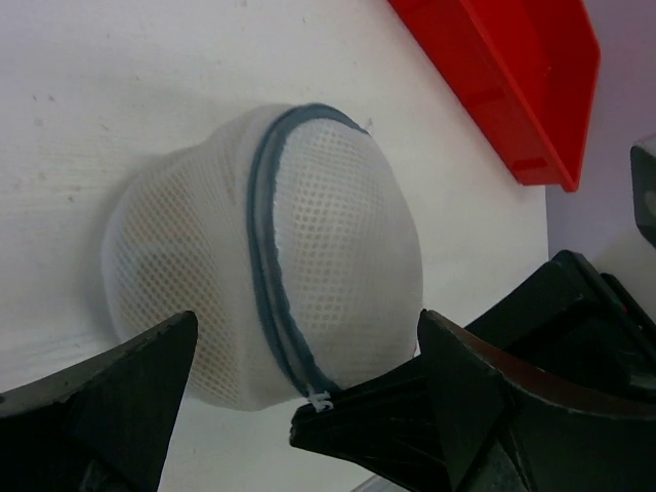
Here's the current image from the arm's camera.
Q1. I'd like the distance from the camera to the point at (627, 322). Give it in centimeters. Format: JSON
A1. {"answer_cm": 12.5}

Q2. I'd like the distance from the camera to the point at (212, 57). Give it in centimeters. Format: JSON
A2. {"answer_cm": 29.3}

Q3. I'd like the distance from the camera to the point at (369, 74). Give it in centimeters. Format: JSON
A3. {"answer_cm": 40.3}

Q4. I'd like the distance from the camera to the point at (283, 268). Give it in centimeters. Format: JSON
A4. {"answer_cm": 16.4}

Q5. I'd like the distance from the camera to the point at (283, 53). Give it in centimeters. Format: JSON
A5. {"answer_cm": 33.4}

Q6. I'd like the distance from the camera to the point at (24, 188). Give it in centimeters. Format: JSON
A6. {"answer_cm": 22.0}

